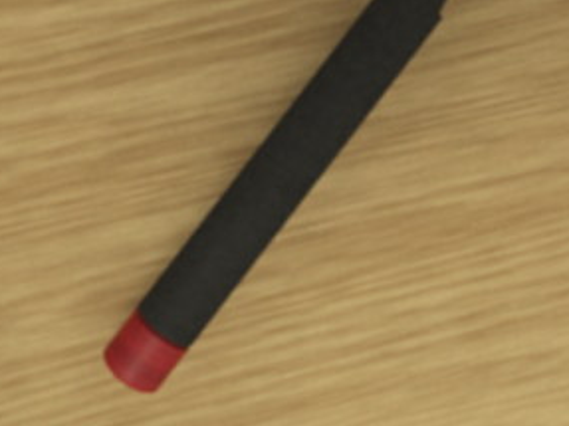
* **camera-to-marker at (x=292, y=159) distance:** 179 millimeters.
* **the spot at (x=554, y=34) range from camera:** 194 millimeters.
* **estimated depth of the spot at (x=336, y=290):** 202 millimeters.
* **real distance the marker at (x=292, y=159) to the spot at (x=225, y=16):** 35 millimeters.
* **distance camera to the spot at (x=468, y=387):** 210 millimeters.
